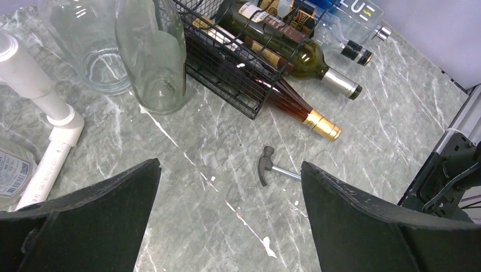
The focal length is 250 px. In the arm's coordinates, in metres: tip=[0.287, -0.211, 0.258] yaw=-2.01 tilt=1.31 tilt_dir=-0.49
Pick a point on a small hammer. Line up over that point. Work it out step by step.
Small hammer: at (264, 165)
Where the gripper would land: (204, 214)
Error right in the picture: about 0.090 m
Error up in the picture: about 0.077 m
Picture right, in the arm's axes = (cos(yaw), sin(yaw)) = (cos(-2.01), sin(-2.01)) = (-0.425, -0.905)
Picture up, in the arm's axes = (-sin(yaw), cos(yaw)) = (0.905, -0.425)
Move = error right * picture right + error up * picture up = 0.090 * (-0.425, -0.905) + 0.077 * (0.905, -0.425) = (0.031, -0.114) m
Target = tip + move = (0.287, -0.211) + (0.031, -0.114) = (0.318, -0.325) m
Distance to move = sqrt(0.031^2 + (-0.114)^2) = 0.118 m
Lined up to begin with (within 0.02 m)? 0.118 >= 0.02, so no
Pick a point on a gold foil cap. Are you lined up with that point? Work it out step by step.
Gold foil cap: at (317, 123)
Where the gripper would land: (204, 214)
Error right in the picture: about 0.173 m
Error up in the picture: about 0.143 m
Picture right, in the arm's axes = (cos(yaw), sin(yaw)) = (cos(-2.01), sin(-2.01)) = (-0.425, -0.905)
Picture up, in the arm's axes = (-sin(yaw), cos(yaw)) = (0.905, -0.425)
Move = error right * picture right + error up * picture up = 0.173 * (-0.425, -0.905) + 0.143 * (0.905, -0.425) = (0.056, -0.217) m
Target = tip + move = (0.287, -0.211) + (0.056, -0.217) = (0.343, -0.428) m
Distance to move = sqrt(0.056^2 + (-0.217)^2) = 0.224 m
Lined up (within 0.02 m)? 0.224 >= 0.02, so no
